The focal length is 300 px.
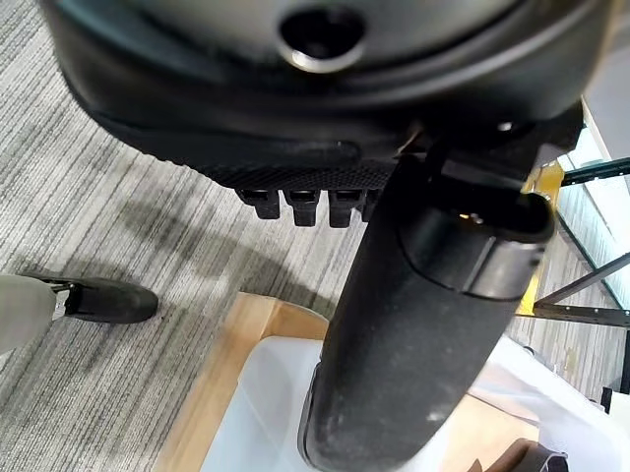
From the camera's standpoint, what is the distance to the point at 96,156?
481 millimetres

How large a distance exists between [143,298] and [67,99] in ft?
1.10

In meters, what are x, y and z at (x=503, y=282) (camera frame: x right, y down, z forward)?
(0.034, 0.007, 0.059)

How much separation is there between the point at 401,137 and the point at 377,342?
0.04m

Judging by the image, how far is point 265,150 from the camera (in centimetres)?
6.3

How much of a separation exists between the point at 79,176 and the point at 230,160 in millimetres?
555

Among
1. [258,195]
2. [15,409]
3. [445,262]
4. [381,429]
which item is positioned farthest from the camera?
[15,409]

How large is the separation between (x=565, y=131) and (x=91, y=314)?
0.56 m

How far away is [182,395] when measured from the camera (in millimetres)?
520

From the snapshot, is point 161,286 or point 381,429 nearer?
point 381,429

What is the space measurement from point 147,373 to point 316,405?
53.5cm

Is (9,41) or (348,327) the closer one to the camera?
(348,327)

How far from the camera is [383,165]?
0.07 metres

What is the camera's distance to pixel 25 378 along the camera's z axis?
42.5 cm

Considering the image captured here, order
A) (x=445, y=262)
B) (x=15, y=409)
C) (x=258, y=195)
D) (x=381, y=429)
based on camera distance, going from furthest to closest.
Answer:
(x=15, y=409) > (x=258, y=195) > (x=381, y=429) > (x=445, y=262)

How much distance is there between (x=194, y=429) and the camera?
452mm

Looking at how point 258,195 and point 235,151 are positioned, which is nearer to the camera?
point 235,151

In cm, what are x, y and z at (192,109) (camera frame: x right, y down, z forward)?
(-2.5, -2.5, 5.4)

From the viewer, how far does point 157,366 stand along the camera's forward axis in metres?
0.50

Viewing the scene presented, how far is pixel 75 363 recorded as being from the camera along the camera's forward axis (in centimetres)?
45.5

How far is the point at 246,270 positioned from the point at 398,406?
0.53 metres

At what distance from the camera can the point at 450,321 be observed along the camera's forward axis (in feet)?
0.21

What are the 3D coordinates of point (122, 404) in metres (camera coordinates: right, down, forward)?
(-0.331, 0.253, 0.480)
